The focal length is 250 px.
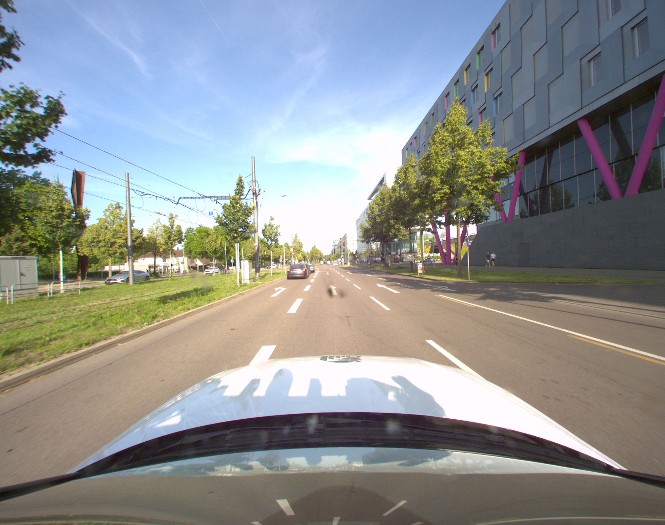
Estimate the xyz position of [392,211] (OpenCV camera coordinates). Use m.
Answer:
(6.63, -5.87, 29.59)

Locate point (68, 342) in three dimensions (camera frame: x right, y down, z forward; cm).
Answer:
(-488, 146, 452)

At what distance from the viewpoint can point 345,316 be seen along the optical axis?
6.98 metres

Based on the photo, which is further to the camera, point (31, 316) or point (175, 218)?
point (175, 218)

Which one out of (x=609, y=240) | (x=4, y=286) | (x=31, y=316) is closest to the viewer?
(x=31, y=316)

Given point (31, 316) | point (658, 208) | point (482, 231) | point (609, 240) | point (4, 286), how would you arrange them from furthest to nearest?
point (482, 231)
point (609, 240)
point (658, 208)
point (4, 286)
point (31, 316)

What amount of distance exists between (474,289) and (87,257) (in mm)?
46358

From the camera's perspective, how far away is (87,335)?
208 inches

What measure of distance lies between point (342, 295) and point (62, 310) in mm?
11014

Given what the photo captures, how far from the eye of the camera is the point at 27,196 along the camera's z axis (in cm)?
3399

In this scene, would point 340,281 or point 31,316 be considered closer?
point 31,316

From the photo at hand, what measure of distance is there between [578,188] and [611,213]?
5.08 m

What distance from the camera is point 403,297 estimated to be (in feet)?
34.6

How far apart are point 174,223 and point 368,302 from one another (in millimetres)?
25041

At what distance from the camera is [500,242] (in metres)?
28.9

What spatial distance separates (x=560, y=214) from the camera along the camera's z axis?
2145cm

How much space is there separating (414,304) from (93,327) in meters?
8.88

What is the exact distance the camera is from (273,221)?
2541cm

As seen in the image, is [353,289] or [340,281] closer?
[353,289]

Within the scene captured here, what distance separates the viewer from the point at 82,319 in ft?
25.3

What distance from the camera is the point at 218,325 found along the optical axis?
20.5ft

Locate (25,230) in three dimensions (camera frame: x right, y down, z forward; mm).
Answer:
(-39995, -3908, 31962)

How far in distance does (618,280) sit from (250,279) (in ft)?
68.8
